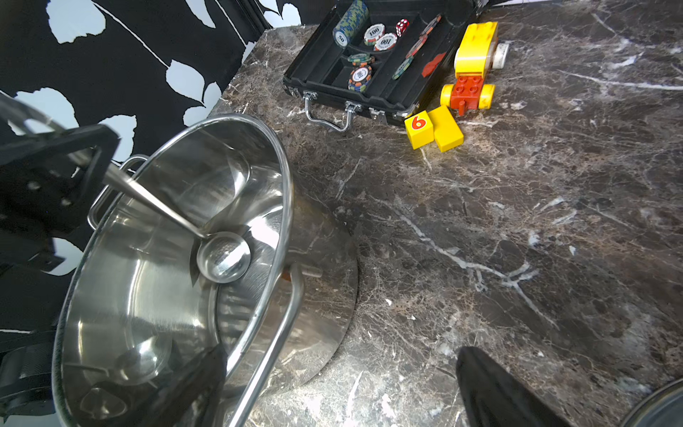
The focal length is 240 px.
Measured along the approach axis, the fingertips are short of the yellow block @ x=449, y=137 by 10.1 inches.
For the fingertips to be even with the pot @ x=133, y=283, the arm must advance 6.0 inches.
To be in line with the yellow block @ x=449, y=137, the fingertips should slide 5.5 inches right.
Horizontally, the pot @ x=133, y=283 is offset from the gripper to the left.
